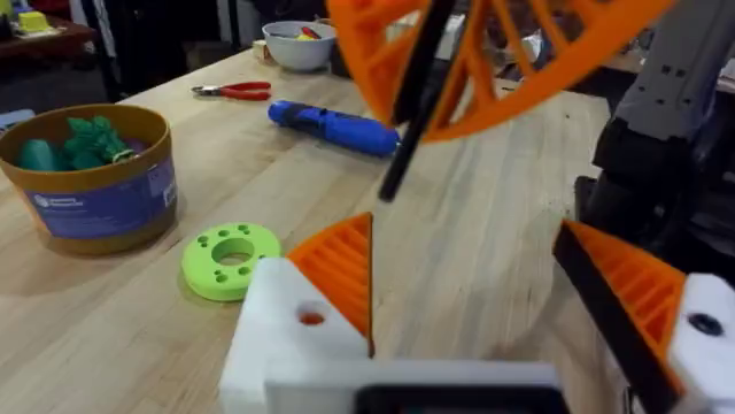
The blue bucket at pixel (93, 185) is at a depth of 34.0 centimeters.
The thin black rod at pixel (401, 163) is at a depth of 12.7 centimeters.
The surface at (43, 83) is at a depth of 291.5 centimeters.
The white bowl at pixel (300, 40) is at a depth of 78.3 centimeters.
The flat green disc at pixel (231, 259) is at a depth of 39.8 centimeters.
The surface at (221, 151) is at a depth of 57.1 centimeters.
